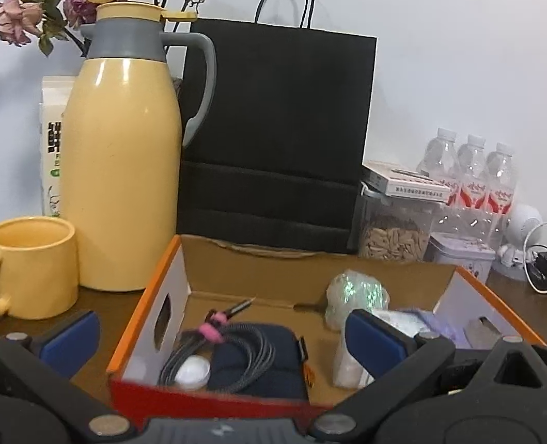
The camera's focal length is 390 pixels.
Tell me the distance from the camera to the dark blue pouch near [262, 369]. Measure in meters.
Answer:
Looks like 0.242 meters.
Estimate depth: the yellow thermos near [123, 183]. Measure in meters.
Answer:
It's 0.365 meters away.
distance from the yellow thermos near [123, 183] to the dark blue pouch near [262, 369]? Measure in meters.
Answer:
I'd say 0.233 meters.
At what distance from the camera does the shiny green ball near [355, 294] appear? Measure in meters.
Answer:
0.363 meters or so.
